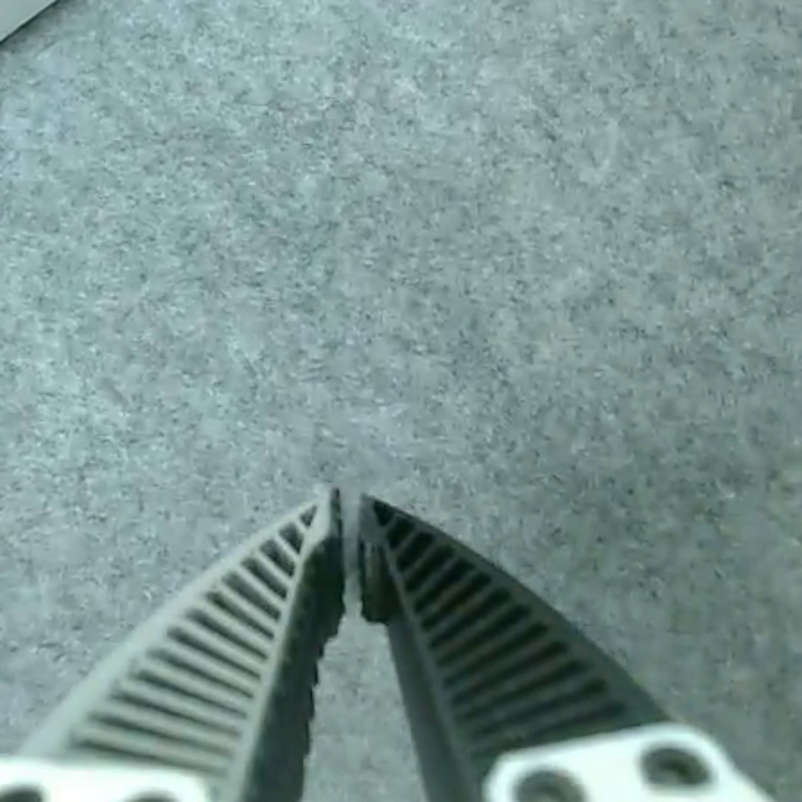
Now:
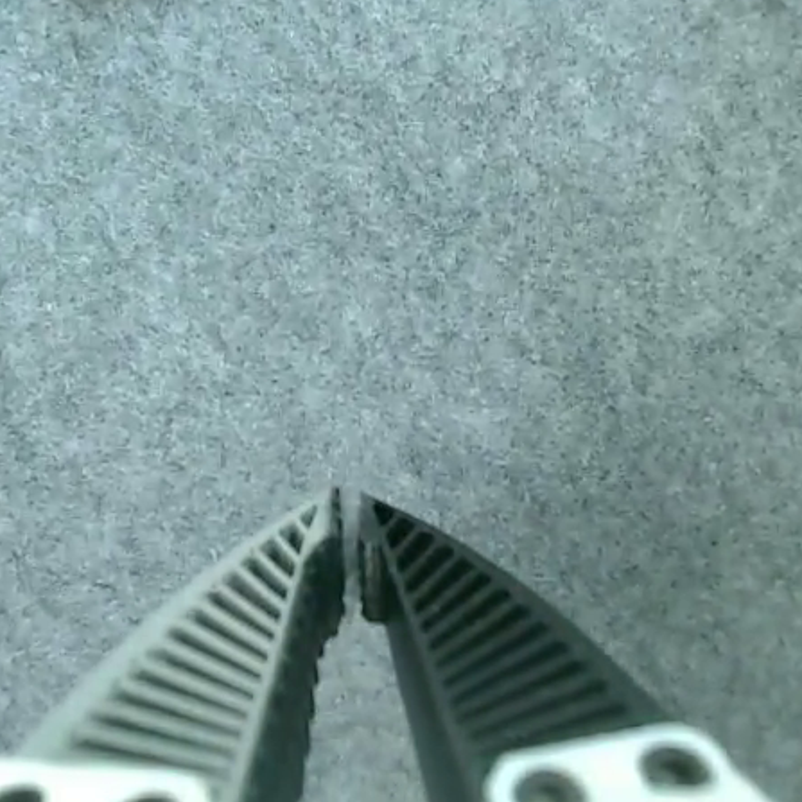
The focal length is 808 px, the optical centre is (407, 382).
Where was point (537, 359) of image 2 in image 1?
[423, 350]
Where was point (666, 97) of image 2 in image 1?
[493, 78]
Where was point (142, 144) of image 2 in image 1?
[5, 224]
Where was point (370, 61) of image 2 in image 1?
[204, 104]
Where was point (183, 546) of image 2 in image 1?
[119, 593]
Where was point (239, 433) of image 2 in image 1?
[151, 476]
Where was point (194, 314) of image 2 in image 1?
[86, 373]
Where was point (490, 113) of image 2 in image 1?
[328, 128]
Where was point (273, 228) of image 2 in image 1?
[144, 277]
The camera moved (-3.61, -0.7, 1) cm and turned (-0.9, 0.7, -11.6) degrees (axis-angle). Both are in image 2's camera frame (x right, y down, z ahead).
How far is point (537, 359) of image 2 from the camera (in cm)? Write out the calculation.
In image 1: (423, 350)
Lens distortion: small
Without the rotation = (423, 350) rotated by (0.9, -0.7, 11.6) degrees = (421, 340)
Disparity in x = 421 - 537 = -116 px
Pixels from centre = 421 - 407 = 14 px
Depth = (focal length * move right - pixels from centre * move ahead) / disparity = (808 * (-3.61) - 14 * 1) / (-116) = (-2916.88 - 14) / (-116) = -2930.88 / (-116) = 25.3 cm
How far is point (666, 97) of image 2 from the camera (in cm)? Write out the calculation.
In image 1: (493, 78)
Lens distortion: small
Without the rotation = (493, 78) rotated by (0.9, -0.7, 11.6) degrees = (544, 87)
Disparity in x = 544 - 666 = -122 px
Pixels from centre = 544 - 407 = 137 px
Depth = (focal length * move right - pixels from centre * move ahead) / disparity = (808 * (-3.61) - 137 * 1) / (-122) = (-2916.88 - 137) / (-122) = -3053.88 / (-122) = 25.0 cm
